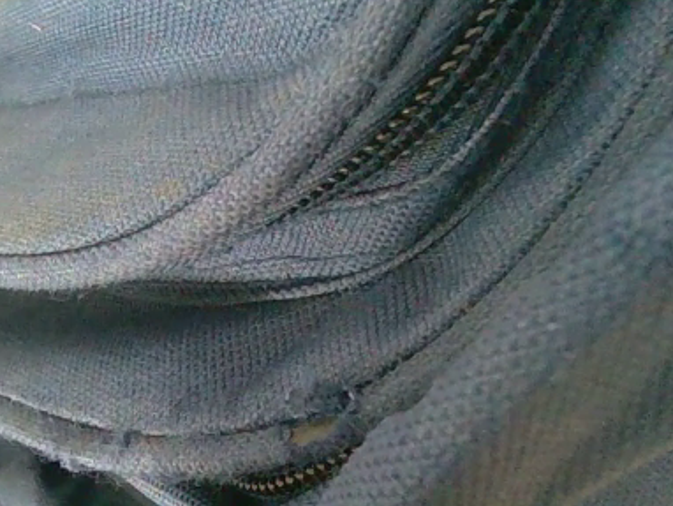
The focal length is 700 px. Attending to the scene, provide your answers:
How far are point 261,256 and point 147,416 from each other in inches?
1.10

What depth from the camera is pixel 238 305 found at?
0.339 feet

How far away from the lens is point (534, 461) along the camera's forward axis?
0.065 m

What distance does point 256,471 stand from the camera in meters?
0.086

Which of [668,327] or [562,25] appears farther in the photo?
[562,25]

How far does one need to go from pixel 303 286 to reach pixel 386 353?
1.8cm

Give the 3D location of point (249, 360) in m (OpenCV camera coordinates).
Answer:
(-0.012, 0.015, 0.096)

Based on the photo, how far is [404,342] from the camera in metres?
0.089

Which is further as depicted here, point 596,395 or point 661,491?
point 661,491

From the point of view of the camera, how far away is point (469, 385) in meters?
0.065

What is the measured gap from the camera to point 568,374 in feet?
0.207

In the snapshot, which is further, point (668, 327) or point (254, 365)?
point (254, 365)

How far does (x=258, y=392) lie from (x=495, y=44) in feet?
0.179

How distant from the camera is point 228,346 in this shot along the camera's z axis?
9.9 centimetres

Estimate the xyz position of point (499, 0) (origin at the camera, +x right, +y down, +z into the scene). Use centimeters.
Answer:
(2.0, -3.2, 9.4)

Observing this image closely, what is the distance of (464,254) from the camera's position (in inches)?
3.72

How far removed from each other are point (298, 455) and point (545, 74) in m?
0.058

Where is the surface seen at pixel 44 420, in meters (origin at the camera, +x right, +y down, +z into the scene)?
(-0.045, 0.026, 0.101)

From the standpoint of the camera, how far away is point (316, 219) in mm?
100
